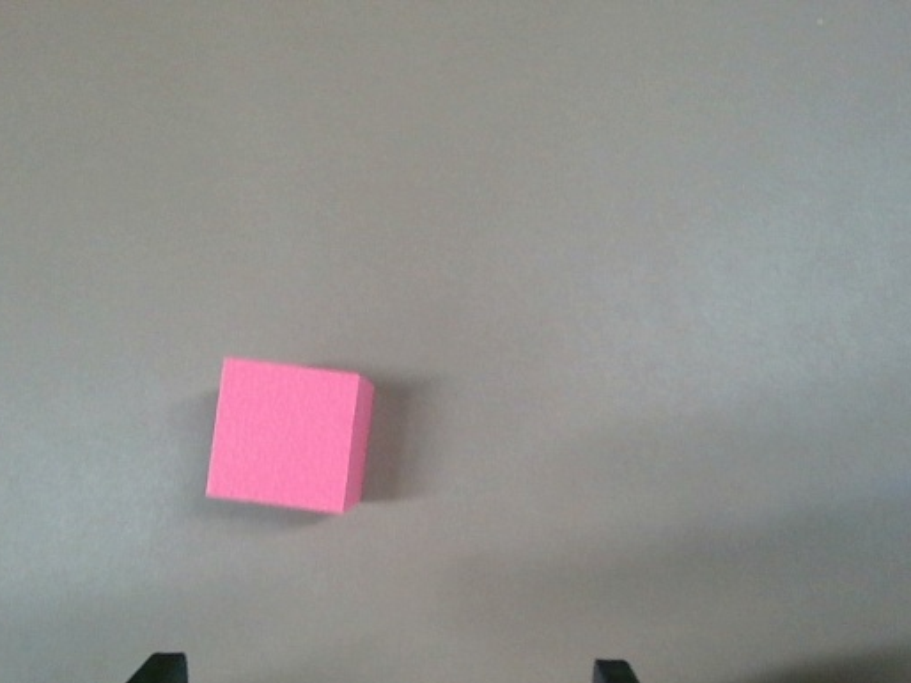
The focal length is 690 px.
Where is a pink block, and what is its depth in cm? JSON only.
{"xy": [293, 424], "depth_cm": 29.5}
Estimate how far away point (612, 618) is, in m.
0.35
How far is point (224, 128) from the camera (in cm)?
35.9
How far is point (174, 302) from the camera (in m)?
0.36
